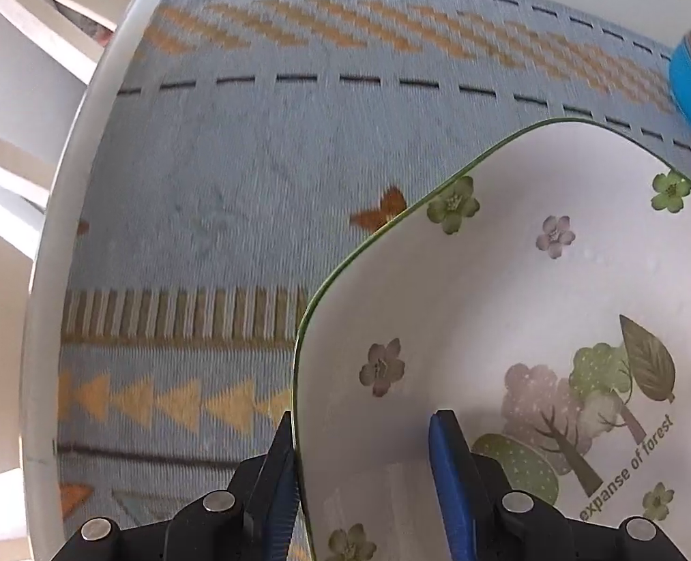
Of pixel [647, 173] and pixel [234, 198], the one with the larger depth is pixel [234, 198].
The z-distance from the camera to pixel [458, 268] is 118 mm.
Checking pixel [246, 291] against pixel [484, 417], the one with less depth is pixel [484, 417].
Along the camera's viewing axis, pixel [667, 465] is 111 mm out.
